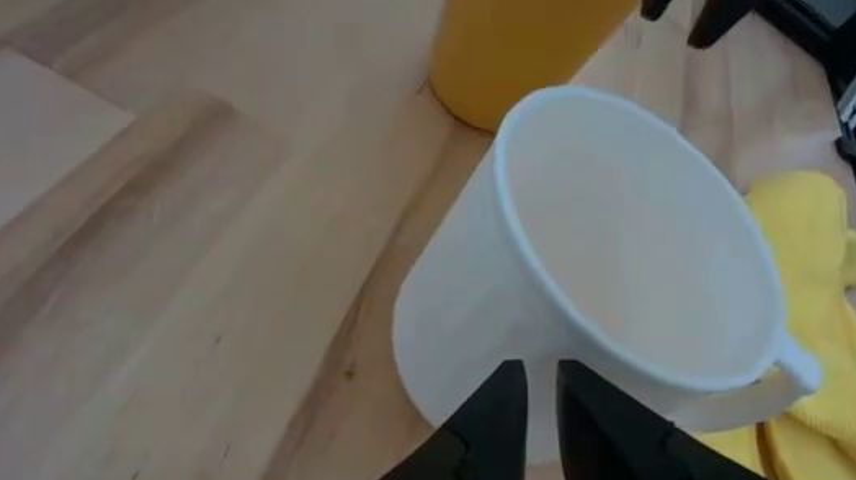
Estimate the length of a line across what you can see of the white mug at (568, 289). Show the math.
Real span ~ 11.1 cm
Edges: (396, 362), (749, 214)
Span in pixels = sqrt((749 - 396)**2 + (362 - 214)**2) = 383 px
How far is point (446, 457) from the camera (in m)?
0.065
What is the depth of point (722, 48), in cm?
47.0
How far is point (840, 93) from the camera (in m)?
0.553
